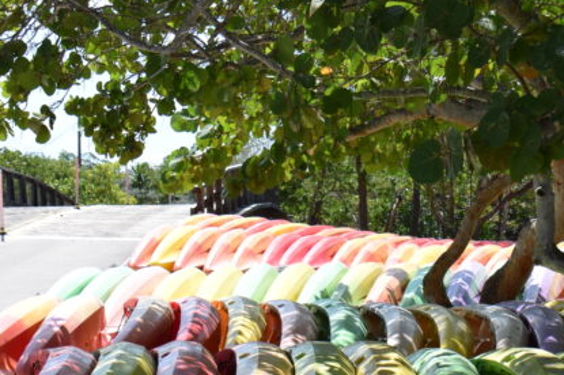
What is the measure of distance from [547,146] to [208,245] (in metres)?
10.2

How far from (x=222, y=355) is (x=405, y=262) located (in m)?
6.04

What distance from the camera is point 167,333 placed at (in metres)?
9.07

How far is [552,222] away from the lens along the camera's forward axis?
7.36 metres

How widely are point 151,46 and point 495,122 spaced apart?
3175mm

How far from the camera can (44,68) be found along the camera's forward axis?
7.25m

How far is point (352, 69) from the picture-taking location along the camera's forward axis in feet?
35.1

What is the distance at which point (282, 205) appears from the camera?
31.0 m

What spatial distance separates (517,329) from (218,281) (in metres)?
4.26

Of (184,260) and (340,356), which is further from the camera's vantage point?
(184,260)

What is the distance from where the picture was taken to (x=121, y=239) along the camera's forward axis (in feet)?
76.4

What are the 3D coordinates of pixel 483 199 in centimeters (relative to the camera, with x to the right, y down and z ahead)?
(181, 11, 1113)

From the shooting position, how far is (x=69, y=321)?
942cm

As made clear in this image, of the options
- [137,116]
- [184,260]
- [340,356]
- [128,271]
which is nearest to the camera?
[340,356]

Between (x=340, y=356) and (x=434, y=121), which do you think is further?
(x=434, y=121)

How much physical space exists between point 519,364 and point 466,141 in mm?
1817

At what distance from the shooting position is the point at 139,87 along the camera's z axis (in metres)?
8.89

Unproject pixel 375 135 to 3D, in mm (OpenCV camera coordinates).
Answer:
(883, -487, 11666)

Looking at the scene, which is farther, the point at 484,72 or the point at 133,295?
the point at 133,295

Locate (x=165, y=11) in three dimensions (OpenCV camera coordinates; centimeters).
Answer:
(-81, -122, 867)

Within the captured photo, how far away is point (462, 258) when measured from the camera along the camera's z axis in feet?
43.6

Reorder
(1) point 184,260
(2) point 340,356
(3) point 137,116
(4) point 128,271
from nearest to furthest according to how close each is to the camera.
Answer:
(2) point 340,356 < (3) point 137,116 < (4) point 128,271 < (1) point 184,260

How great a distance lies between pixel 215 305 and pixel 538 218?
3229 mm
